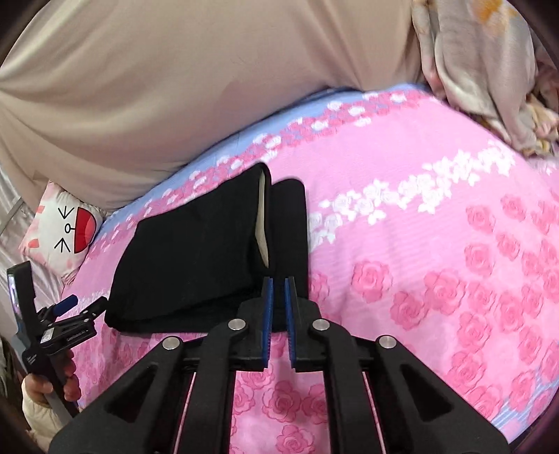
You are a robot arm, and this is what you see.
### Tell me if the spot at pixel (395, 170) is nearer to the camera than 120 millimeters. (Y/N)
N

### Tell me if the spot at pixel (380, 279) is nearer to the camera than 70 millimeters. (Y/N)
N

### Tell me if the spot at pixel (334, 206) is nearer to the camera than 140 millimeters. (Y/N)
N

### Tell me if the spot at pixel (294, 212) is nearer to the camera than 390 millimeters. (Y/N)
Y

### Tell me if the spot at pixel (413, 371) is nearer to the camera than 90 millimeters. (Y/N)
Y

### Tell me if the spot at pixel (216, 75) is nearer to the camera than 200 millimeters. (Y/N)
N

